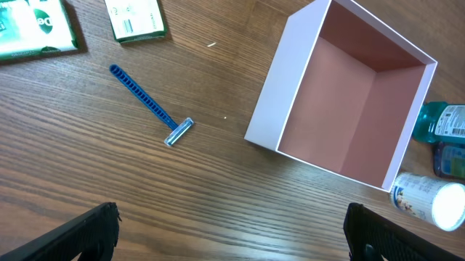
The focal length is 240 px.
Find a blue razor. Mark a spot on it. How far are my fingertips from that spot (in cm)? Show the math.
Where the fingertips would meet: at (230, 214), depth ≈ 9.5 cm
Blue razor: at (179, 129), depth ≈ 29.6 cm
Forward = object depth − fingertip depth = 29.6 − 9.5 = 20.1 cm
Right of the fingertips ≈ -6.6 cm
Down from the fingertips ≈ -3.6 cm
Total distance = √(forward² + right² + down²) = √(20.1² + (-6.6)² + (-3.6)²) = 21.5 cm
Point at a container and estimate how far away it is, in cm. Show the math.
Position in the image: (429, 198)
Edge pixels: (424, 219), (433, 178)
Apparent span = √((433 − 424)² + (219 − 178)²) = 42 px
Physical span ≈ 7.1 cm
Depth = focal length × physical span ÷ apparent span = 240 × 7.1 ÷ 42 = 40.6 cm
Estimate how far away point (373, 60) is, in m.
0.367
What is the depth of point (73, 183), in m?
0.276
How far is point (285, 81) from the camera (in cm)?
28.2
